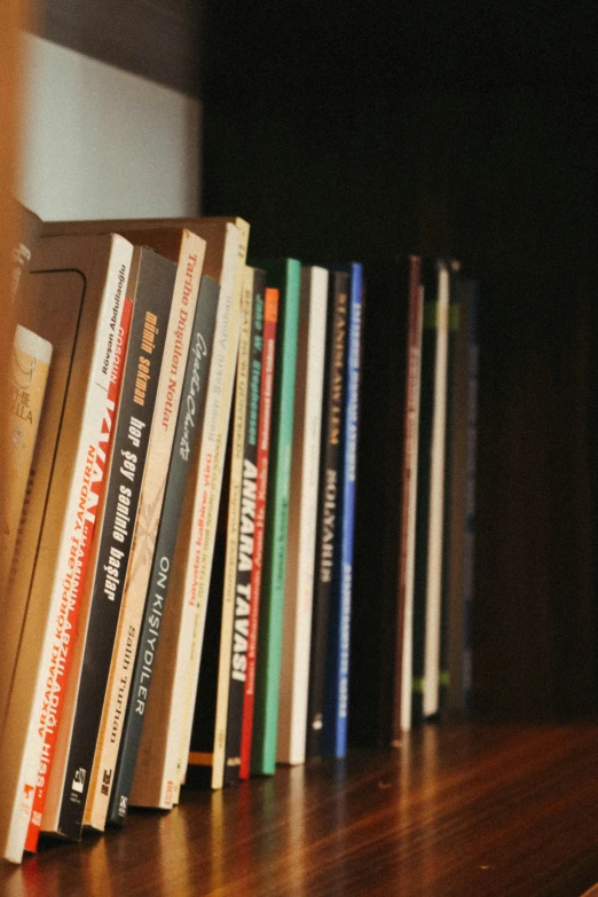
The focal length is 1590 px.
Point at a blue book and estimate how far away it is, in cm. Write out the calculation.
Pixel: (346, 537)
Edge pixels: (332, 754), (356, 262)
Size in the image = sqrt((356 - 332)^2 + (754 - 262)^2) = 493 px
True size ≈ 20.9 cm
Distance from the camera = focal length * true size / size in the image = 1590 * 20.9 / 493 = 67.4 cm
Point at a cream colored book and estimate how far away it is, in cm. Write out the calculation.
Pixel: (190, 530)
Edge pixels: (154, 805), (236, 219)
Size in the image = sqrt((236 - 154)^2 + (805 - 219)^2) = 592 px
True size ≈ 21.7 cm
Distance from the camera = focal length * true size / size in the image = 1590 * 21.7 / 592 = 58.3 cm
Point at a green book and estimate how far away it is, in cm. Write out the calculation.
Pixel: (274, 516)
Edge pixels: (265, 772), (288, 259)
Size in the image = sqrt((288 - 265)^2 + (772 - 259)^2) = 514 px
True size ≈ 20.8 cm
Distance from the camera = focal length * true size / size in the image = 1590 * 20.8 / 514 = 64.3 cm
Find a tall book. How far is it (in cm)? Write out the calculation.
Pixel: (111, 545)
Edge pixels: (65, 834), (157, 257)
Size in the image = sqrt((157 - 65)^2 + (834 - 257)^2) = 584 px
True size ≈ 19.9 cm
Distance from the camera = focal length * true size / size in the image = 1590 * 19.9 / 584 = 54.2 cm
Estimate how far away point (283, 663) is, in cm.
65.3
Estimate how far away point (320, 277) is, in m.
0.673
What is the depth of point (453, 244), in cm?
80.8
